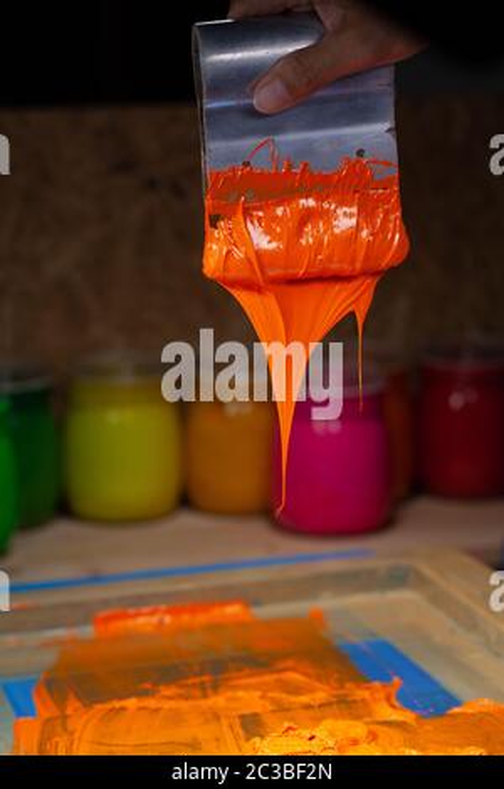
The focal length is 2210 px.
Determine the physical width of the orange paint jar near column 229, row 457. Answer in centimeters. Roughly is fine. I'd estimate 9 centimetres.
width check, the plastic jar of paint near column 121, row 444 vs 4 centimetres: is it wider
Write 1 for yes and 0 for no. 1
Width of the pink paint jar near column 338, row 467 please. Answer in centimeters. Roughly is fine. Just about 10 centimetres.
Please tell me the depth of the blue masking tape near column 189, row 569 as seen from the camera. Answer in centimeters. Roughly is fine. Looks like 168 centimetres.
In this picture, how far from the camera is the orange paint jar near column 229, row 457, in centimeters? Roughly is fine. I'd estimate 180 centimetres.
